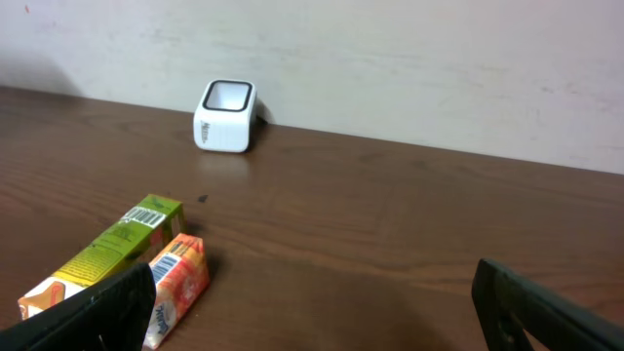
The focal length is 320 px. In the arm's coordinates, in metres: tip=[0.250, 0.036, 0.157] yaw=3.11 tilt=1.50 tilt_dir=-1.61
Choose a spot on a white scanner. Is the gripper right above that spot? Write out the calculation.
White scanner: pixel (224, 117)
Spot straight below the gripper: below the picture
Error right in the picture ~ -0.128 m
Error up in the picture ~ 0.398 m
Picture right, in the arm's axes = (cos(yaw), sin(yaw)) = (cos(3.11), sin(3.11)) = (-1.000, 0.032)
Picture up, in the arm's axes = (-sin(yaw), cos(yaw)) = (-0.032, -1.000)
Move = error right * picture right + error up * picture up = -0.128 * (-1.000, 0.032) + 0.398 * (-0.032, -1.000) = (0.115, -0.402) m
Goal = tip + move = (0.250, 0.036) + (0.115, -0.402) = (0.365, -0.366) m
Distance to move = sqrt(0.115**2 + (-0.402)**2) = 0.418 m
Lined up (within 0.02 m)? 0.418 >= 0.02, so no
